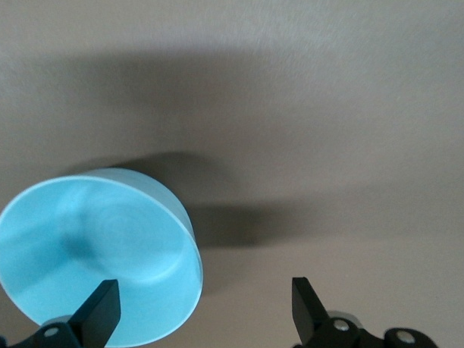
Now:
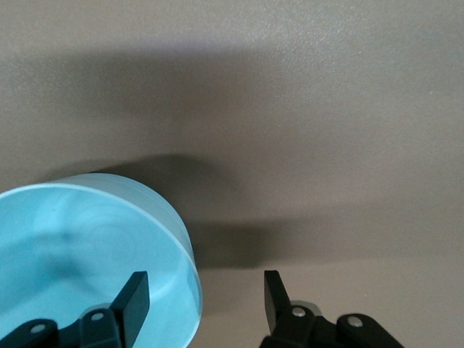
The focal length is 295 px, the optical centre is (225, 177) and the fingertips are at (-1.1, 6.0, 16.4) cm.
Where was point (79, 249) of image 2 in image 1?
[94, 234]
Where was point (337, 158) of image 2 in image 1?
[332, 149]
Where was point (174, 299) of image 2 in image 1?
[177, 280]
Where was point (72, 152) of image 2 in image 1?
[88, 150]
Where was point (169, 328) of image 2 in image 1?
[171, 307]
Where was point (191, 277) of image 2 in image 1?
[194, 258]
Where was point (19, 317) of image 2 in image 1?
[42, 290]
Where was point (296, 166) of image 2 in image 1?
[292, 157]
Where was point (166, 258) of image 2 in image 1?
[172, 241]
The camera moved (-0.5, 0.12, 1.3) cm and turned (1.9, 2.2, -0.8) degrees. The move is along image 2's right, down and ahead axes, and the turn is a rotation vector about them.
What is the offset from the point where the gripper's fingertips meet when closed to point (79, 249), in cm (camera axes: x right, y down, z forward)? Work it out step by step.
Match in image 1: (94, 234)
Lens distortion: small
With the camera's turn undone = (94, 234) rotated by (-1.9, -2.2, 0.8) degrees = (78, 243)
Disparity in y = 243 - 249 = -6 px, too small to triangulate
Depth ≈ 18.6 cm
Right of the camera = (x - centre x) · depth / focal length = (79 - 225) · 18.6 / 295 = -9.2 cm
Down from the camera = (y - centre y) · depth / focal length = (249 - 177) · 18.6 / 295 = 4.5 cm
Offset = (right, down, depth) - fingertips = (-9.2, 4.5, 18.6) - (-1.1, 6.0, 16.4) = (-8.1, -1.5, 2.2) cm
Would closing now pinch that exact spot? no
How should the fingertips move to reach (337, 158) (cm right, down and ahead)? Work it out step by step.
Match in image 1: (332, 149)
Lens distortion: small
With the camera's turn undone = (332, 149) rotated by (-1.9, -2.2, 0.8) degrees = (319, 161)
Disparity in x = 319 - 337 = -18 px
Pixels from centre = 319 - 225 = 94 px
Depth = (focal length · move right - pixels from centre · move ahead) / disparity = (295 · (-0.5) - 94 · 1.3) / (-18) = (-147.5 - 122.2) / (-18) = -269.7 / (-18) = 15.0 cm
Right of the camera = (x - centre x) · depth / focal length = (337 - 225) · 15.0 / 295 = 5.7 cm
Down from the camera = (y - centre y) · depth / focal length = (158 - 177) · 15.0 / 295 = -1.0 cm
Offset = (right, down, depth) - fingertips = (5.7, -1.0, 15.0) - (-1.1, 6.0, 16.4) = (6.8, -7.0, -1.4) cm
Would closing now pinch that exact spot? no
